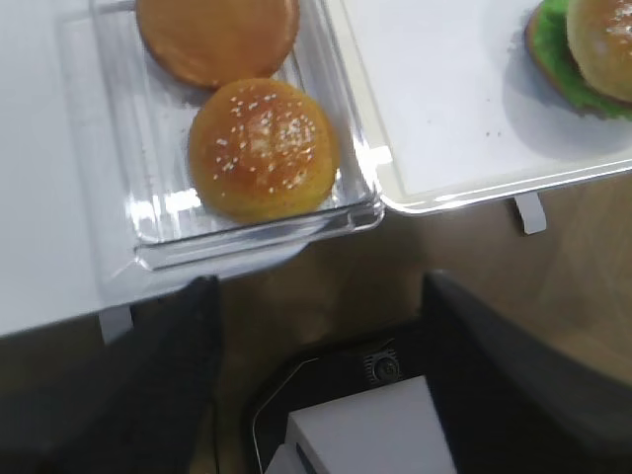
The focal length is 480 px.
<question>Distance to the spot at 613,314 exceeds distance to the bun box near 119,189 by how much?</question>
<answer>89.2 centimetres.</answer>
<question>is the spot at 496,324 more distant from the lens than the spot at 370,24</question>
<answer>No.</answer>
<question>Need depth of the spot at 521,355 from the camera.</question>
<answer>7.9 centimetres.</answer>
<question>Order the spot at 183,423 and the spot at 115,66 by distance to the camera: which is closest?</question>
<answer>The spot at 183,423.</answer>
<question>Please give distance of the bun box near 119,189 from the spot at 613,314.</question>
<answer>125.4 centimetres.</answer>
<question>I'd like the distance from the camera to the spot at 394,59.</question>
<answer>34.2 centimetres.</answer>
